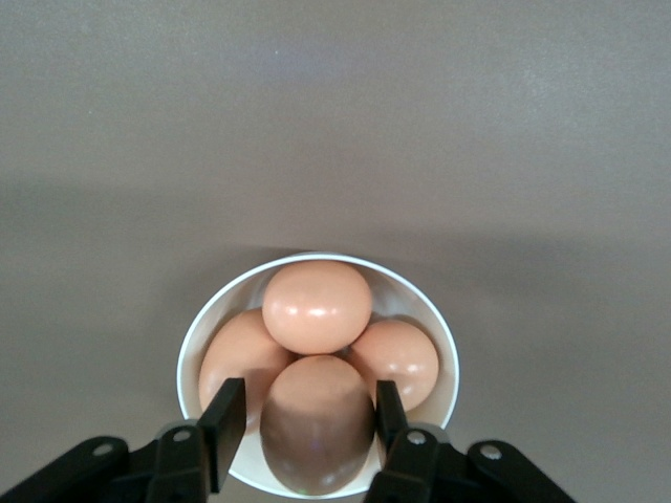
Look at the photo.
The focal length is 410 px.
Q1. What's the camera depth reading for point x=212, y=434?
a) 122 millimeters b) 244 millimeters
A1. a

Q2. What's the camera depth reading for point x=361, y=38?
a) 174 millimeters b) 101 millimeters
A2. a

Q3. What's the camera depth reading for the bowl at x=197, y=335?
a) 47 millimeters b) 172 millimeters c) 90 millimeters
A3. b

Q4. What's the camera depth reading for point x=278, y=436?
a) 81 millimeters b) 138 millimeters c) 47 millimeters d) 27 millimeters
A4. b

